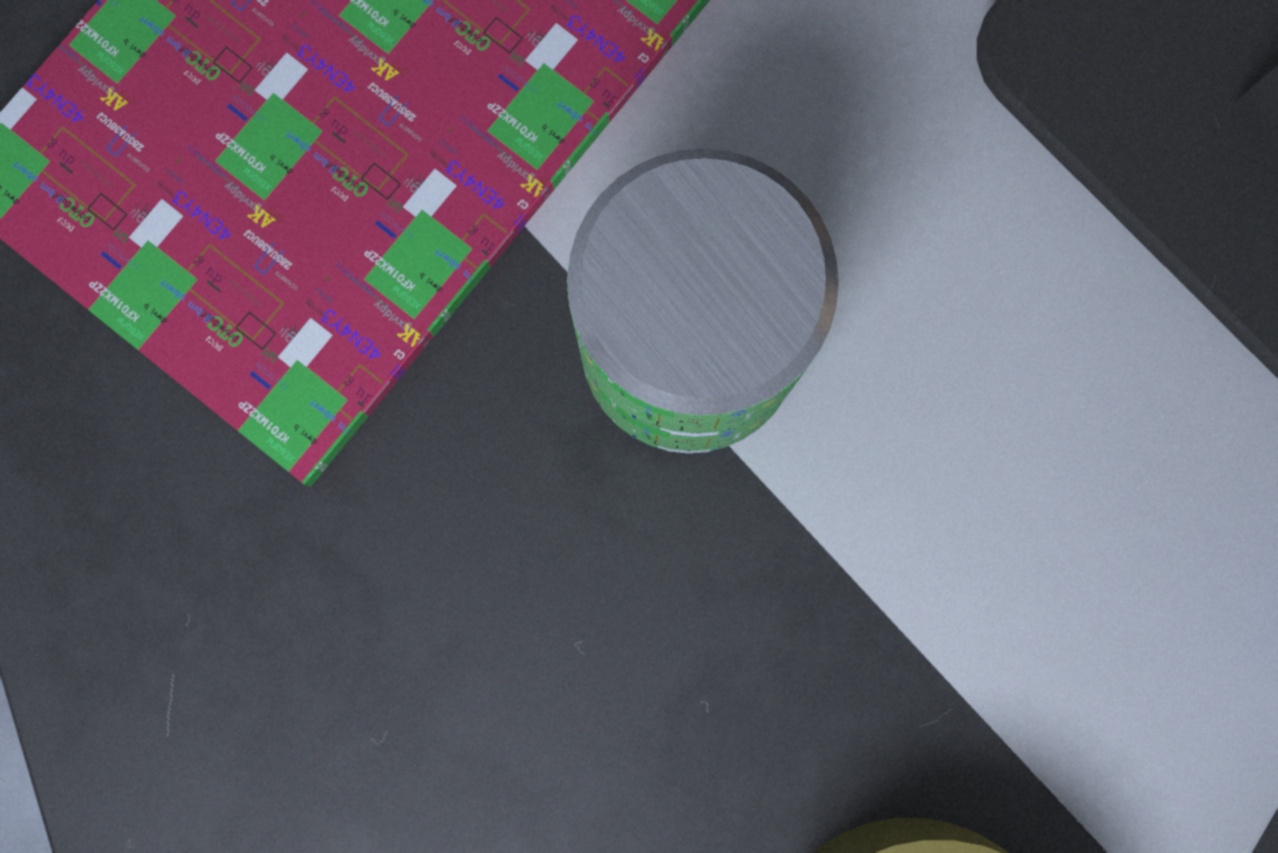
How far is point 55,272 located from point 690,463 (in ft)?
0.735

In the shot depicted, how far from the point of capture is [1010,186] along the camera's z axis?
0.521 meters

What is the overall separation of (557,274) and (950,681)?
0.192m

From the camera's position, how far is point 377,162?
51.0cm

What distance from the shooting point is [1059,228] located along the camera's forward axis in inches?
20.44

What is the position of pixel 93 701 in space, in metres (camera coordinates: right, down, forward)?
(-0.182, 0.092, 0.502)

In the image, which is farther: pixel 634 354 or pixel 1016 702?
pixel 1016 702

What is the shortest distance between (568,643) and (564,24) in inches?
8.33

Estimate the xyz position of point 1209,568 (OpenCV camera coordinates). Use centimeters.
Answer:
(19.2, 4.8, 50.6)

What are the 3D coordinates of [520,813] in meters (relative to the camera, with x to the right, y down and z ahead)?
(-0.039, 0.128, 0.498)

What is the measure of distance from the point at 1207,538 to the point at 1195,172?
0.125m

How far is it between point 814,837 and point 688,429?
0.501ft

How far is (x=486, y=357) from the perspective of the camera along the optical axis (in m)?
0.516

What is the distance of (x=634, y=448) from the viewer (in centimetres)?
51.2

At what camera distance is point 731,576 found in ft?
1.663

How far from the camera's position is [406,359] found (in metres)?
0.503

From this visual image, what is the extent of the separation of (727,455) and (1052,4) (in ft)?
0.631

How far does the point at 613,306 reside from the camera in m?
0.404

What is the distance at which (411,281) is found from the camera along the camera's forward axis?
50.6 cm
